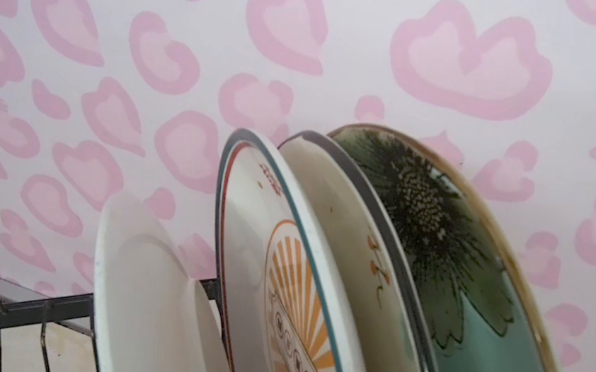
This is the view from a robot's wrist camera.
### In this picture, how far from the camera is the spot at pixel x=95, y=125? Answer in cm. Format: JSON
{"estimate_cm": 44.0}

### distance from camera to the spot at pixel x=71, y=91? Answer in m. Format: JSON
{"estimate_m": 0.430}

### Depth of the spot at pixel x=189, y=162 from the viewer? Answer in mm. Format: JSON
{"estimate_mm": 427}

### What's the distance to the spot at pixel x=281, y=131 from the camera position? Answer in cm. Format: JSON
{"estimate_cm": 38.3}

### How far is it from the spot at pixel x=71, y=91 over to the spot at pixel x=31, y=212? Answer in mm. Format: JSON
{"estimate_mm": 171}

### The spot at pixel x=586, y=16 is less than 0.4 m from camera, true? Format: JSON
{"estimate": true}

